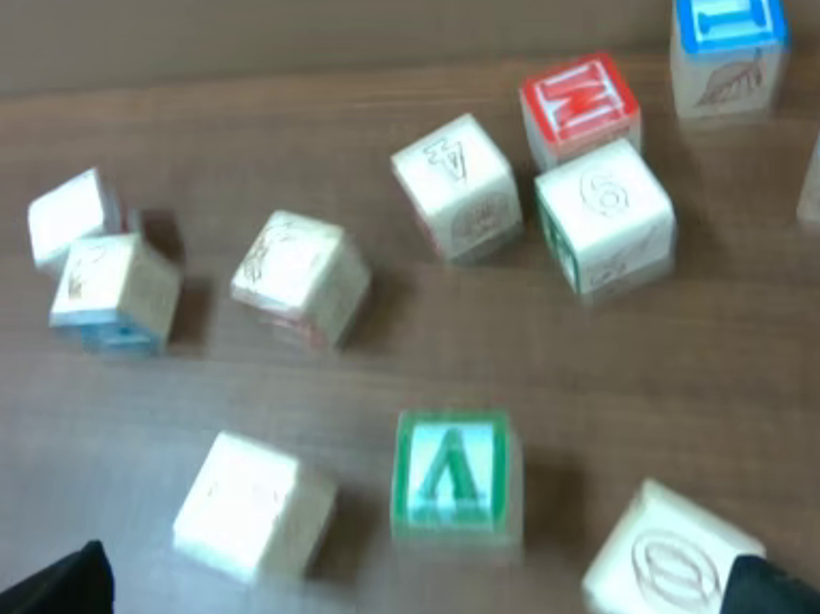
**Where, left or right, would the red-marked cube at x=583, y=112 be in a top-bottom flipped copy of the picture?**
right

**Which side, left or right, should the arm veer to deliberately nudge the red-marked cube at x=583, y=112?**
right

